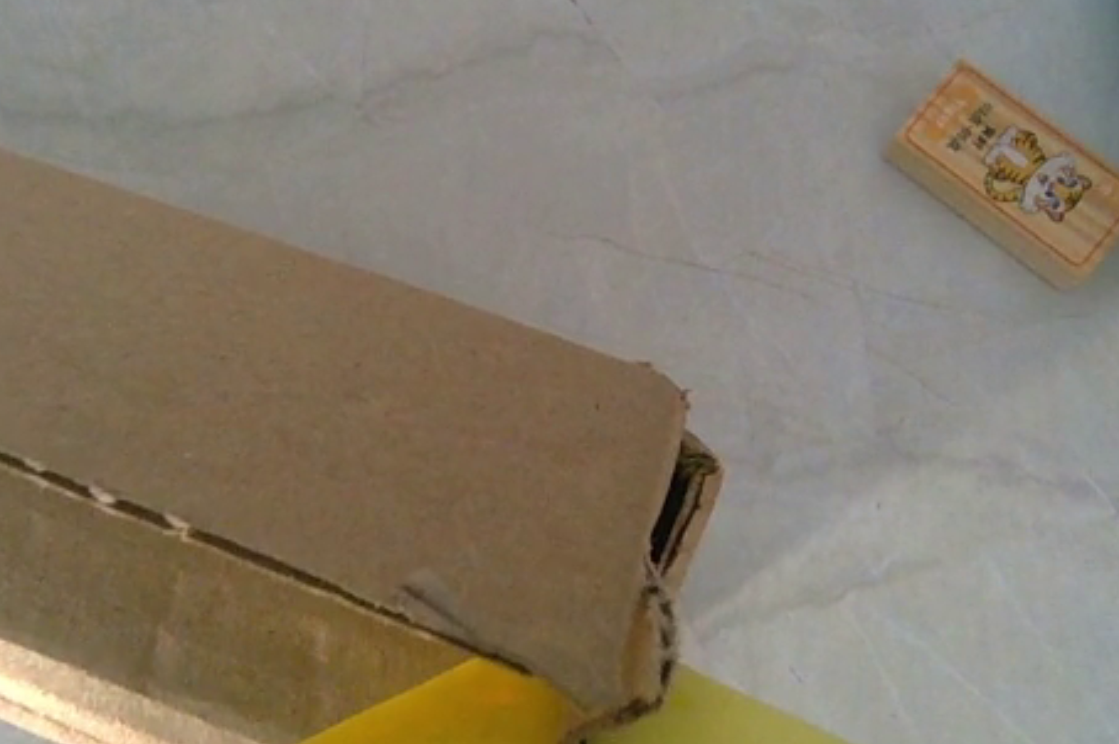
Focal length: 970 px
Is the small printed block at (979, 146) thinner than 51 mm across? yes
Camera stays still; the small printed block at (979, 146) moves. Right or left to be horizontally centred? left
